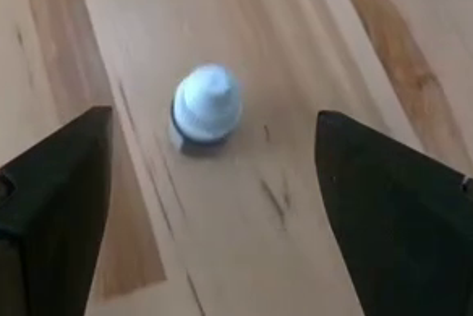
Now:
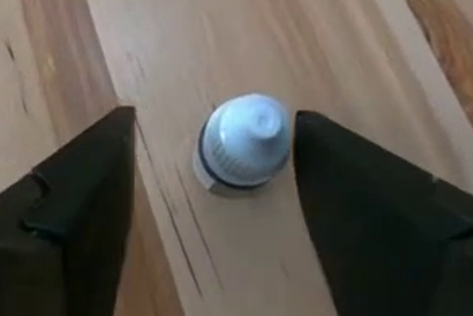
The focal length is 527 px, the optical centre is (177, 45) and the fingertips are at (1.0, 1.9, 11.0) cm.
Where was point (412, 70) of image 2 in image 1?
[354, 59]
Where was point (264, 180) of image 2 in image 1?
[222, 138]
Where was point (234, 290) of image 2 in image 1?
[200, 234]
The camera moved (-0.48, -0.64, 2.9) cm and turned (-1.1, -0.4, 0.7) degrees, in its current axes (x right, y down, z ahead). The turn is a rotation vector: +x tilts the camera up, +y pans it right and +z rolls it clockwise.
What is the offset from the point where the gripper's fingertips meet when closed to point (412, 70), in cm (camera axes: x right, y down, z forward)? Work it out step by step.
Match in image 1: (354, 59)
Lens distortion: small
Corrected for the turn = (354, 59) rotated by (1.1, 0.4, -0.7) degrees = (358, 47)
Shift in x = 358 − 412 = -54 px
Pixels from centre = 358 − 177 = 181 px
Depth = (focal length × move right − pixels from centre × move ahead) / shift = (527 × (-0.48) − 181 × 2.9) / (-54) = (-252.96 − 524.9) / (-54) = -777.86 / (-54) = 14.4 cm
Right of the camera = (x − centre x) × depth / focal length = (412 − 177) × 14.4 / 527 = 6.4 cm
Down from the camera = (y − centre y) × depth / focal length = (70 − 45) × 14.4 / 527 = 0.7 cm
Offset = (right, down, depth) − fingertips = (6.4, 0.7, 14.4) − (1.0, 1.9, 11.0) = (5.4, -1.2, 3.4) cm
Is that point where the fingertips would close? no
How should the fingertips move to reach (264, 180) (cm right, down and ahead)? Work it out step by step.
Match in image 1: (222, 138)
Lens distortion: small
Corrected for the turn = (222, 138) rotated by (1.1, 0.4, -0.7) degrees = (227, 127)
Shift in y = 127 − 180 = -53 px
Pixels from centre = 127 − 45 = 82 px
Depth = (focal length × move down − pixels from centre × move ahead) / shift = (527 × (-0.64) − 82 × 2.9) / (-53) = (-337.28 − 237.8) / (-53) = -575.08 / (-53) = 10.9 cm
Right of the camera = (x − centre x) × depth / focal length = (264 − 177) × 10.9 / 527 = 1.8 cm
Down from the camera = (y − centre y) × depth / focal length = (180 − 45) × 10.9 / 527 = 2.8 cm
Offset = (right, down, depth) − fingertips = (1.8, 2.8, 10.9) − (1.0, 1.9, 11.0) = (0.8, 0.9, -0.1) cm
Is that point where the fingertips would close? yes
